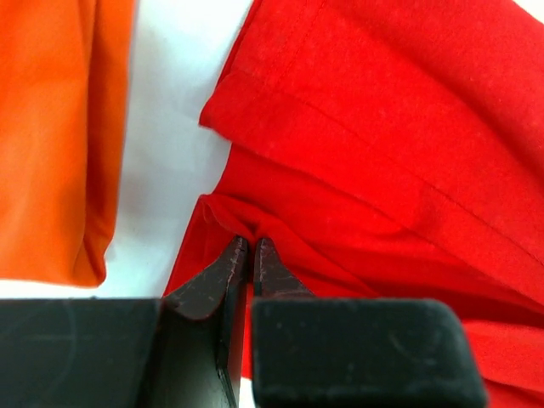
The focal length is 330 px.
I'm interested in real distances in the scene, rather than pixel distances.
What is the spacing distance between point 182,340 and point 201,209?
0.380 ft

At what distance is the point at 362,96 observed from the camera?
0.15m

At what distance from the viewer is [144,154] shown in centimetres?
15.0

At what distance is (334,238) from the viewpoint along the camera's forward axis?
163 mm

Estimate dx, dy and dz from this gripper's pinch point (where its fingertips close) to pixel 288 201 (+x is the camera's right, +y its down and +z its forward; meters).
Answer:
(0.015, -0.018, 0.009)

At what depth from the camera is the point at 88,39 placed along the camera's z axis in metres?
0.11

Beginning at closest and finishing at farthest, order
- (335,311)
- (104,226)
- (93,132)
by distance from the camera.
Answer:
(335,311)
(93,132)
(104,226)

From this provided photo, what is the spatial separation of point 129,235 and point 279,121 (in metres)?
0.09

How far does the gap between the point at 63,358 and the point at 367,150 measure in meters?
0.14

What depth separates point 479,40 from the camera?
0.444ft

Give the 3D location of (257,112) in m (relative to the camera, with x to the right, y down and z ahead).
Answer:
(-0.004, -0.039, 0.143)

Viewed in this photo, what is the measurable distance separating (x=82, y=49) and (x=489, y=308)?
0.21 metres

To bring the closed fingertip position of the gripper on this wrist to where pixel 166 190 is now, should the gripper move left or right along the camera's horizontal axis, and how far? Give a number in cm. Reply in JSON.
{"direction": "left", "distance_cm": 4.2}

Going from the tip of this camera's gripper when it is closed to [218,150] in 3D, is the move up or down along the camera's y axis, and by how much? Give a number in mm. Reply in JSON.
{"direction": "up", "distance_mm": 41}

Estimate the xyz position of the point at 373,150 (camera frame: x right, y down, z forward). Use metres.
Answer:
(0.048, -0.024, 0.153)

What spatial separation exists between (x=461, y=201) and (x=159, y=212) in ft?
0.48

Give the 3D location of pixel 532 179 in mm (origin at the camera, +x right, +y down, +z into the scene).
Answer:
(126, -12, 158)

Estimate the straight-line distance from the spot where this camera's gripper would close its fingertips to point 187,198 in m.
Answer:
0.04

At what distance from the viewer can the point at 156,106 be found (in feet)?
0.47

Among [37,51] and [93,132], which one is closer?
[37,51]

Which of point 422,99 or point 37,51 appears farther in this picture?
point 422,99

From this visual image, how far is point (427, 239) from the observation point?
6.35 inches

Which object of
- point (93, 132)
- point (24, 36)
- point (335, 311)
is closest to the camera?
point (335, 311)

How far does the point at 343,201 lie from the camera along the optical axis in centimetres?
15.9

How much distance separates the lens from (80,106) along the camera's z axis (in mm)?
111

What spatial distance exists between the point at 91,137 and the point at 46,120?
2.4 cm

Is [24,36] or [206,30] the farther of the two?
[206,30]
